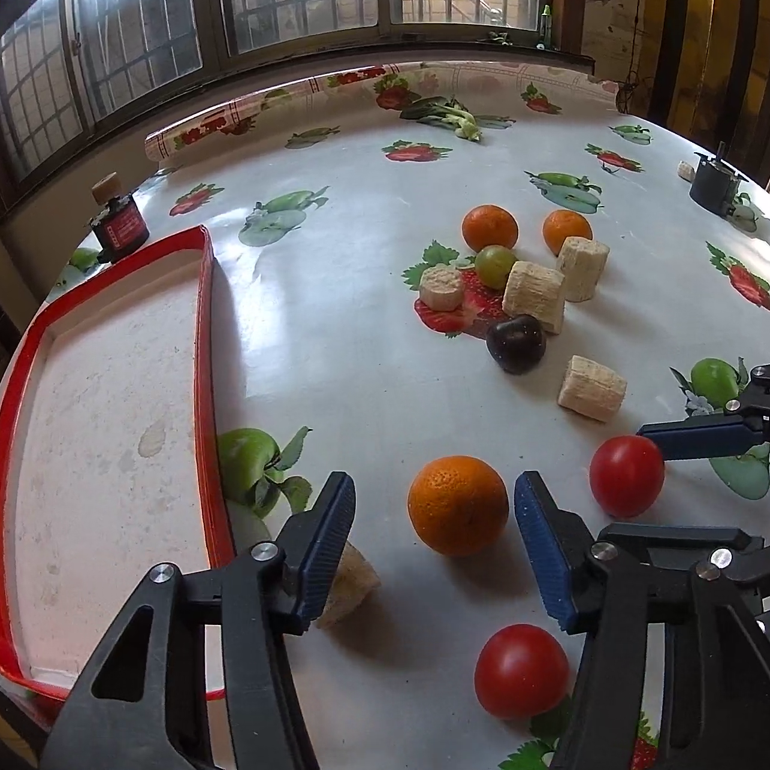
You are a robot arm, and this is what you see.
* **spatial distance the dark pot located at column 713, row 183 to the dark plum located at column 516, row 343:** 0.384 m
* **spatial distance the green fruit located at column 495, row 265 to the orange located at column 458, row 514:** 0.143 m
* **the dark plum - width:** 0.028 m
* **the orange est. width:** 0.034 m
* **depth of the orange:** 0.111 m
